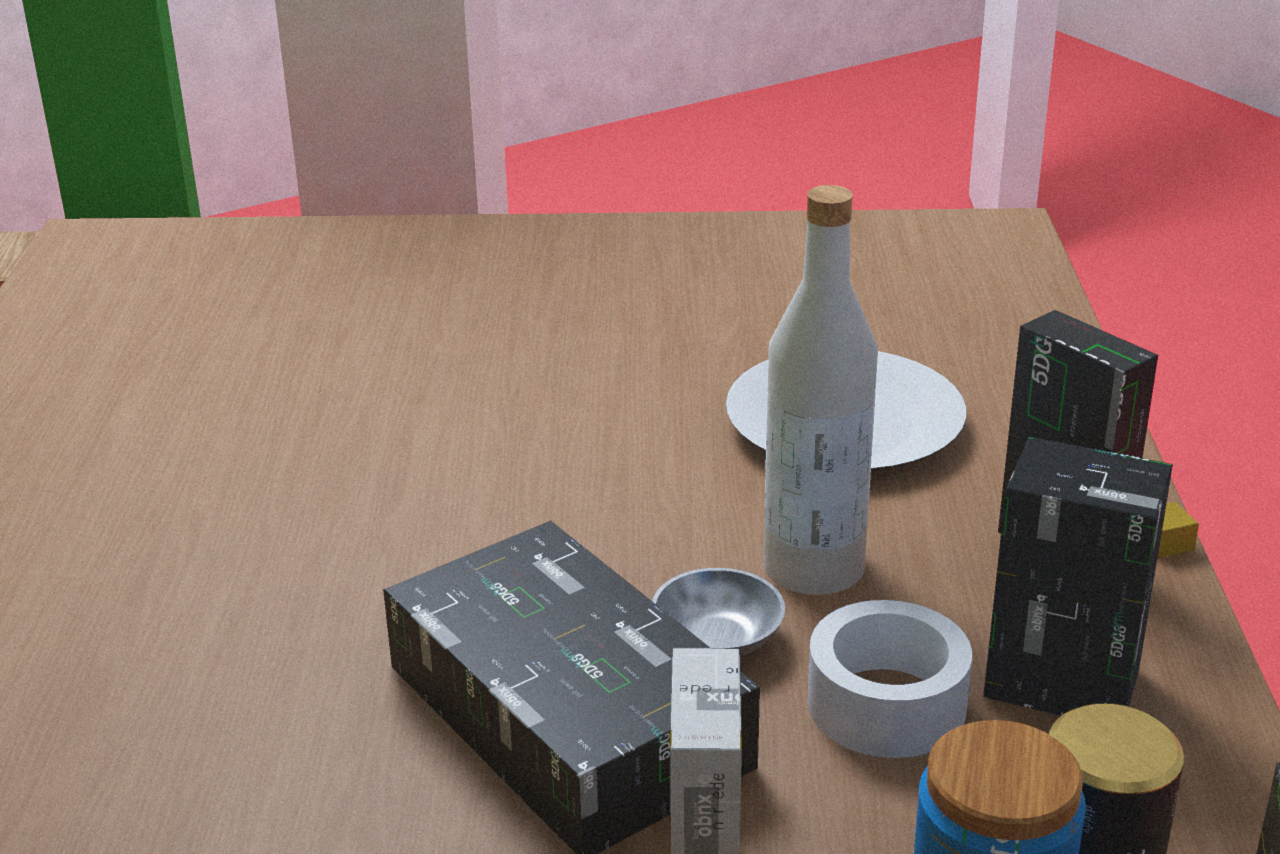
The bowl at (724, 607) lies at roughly 128 centimeters from the camera.
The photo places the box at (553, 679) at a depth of 111 centimeters.
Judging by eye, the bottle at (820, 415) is 122 centimeters from the camera.
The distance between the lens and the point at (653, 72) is 401 centimeters.
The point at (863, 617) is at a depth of 120 centimeters.
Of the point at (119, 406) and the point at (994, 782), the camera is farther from the point at (119, 406).
